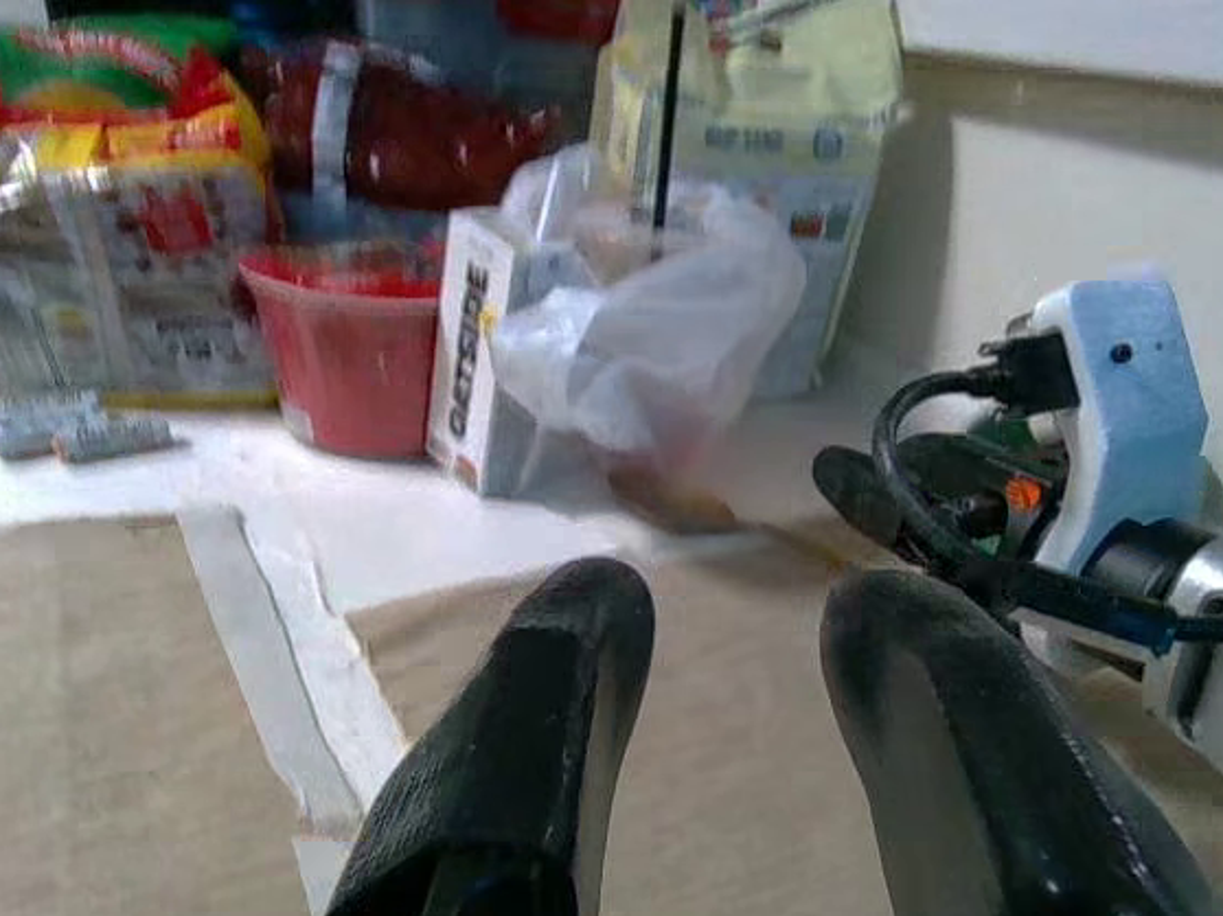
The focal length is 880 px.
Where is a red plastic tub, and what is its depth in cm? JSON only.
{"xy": [347, 312], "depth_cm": 40.1}
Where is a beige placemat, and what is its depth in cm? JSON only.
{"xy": [128, 899], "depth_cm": 21.9}
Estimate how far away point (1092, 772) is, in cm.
6.2
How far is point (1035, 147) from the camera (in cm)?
46.1
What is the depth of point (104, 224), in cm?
41.7
